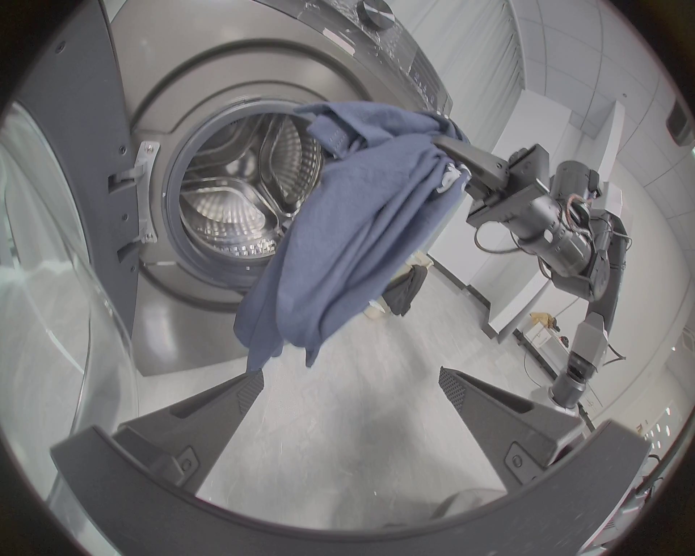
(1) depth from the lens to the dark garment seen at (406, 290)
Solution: Around 77.7 cm.
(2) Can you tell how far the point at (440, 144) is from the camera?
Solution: It's about 13.3 cm away.
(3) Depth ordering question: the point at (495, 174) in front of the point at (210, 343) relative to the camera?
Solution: yep
